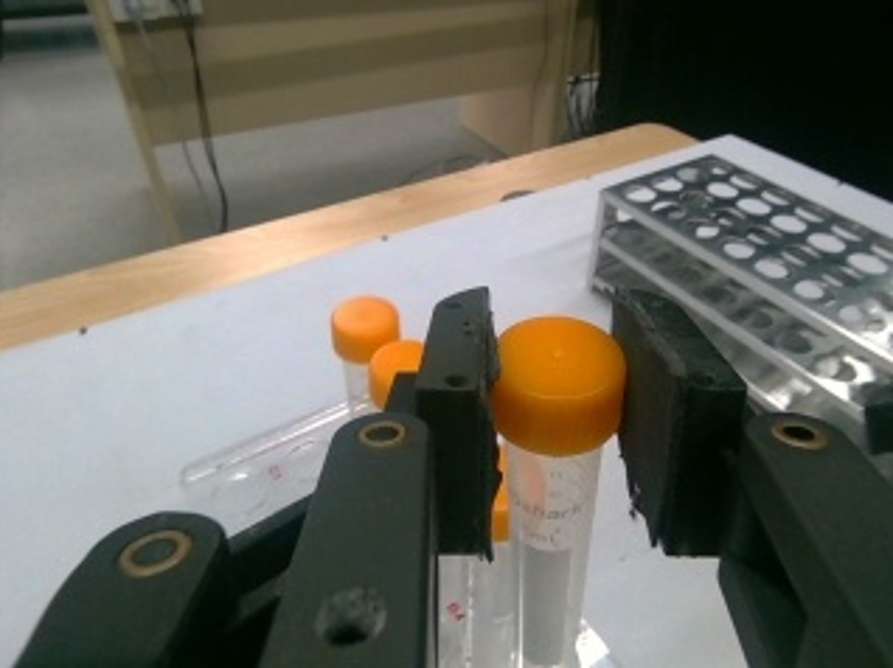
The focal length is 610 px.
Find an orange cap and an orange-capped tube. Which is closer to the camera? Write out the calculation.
Orange cap: at (366, 329), depth ≈ 18.1 cm
Orange-capped tube: at (560, 383), depth ≈ 9.3 cm
Depths: 9.3 < 18.1
Closer to the camera: orange-capped tube
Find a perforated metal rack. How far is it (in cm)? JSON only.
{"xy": [829, 310], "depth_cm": 27.7}
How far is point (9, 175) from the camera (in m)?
1.982
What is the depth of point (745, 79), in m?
1.208
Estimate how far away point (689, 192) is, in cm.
36.2
